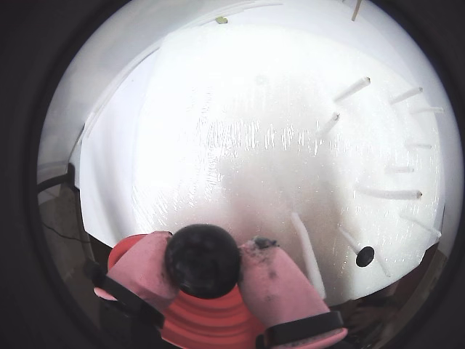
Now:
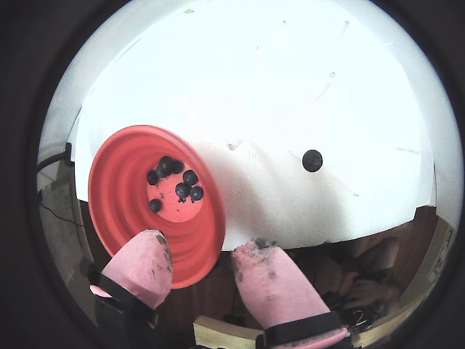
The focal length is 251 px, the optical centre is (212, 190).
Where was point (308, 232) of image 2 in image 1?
out of view
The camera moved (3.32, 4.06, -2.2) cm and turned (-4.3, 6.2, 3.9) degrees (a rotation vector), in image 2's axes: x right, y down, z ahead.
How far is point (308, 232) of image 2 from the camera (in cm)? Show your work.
Same point in image 1: out of view, so can't triangulate
Depth ≈ 14.0 cm
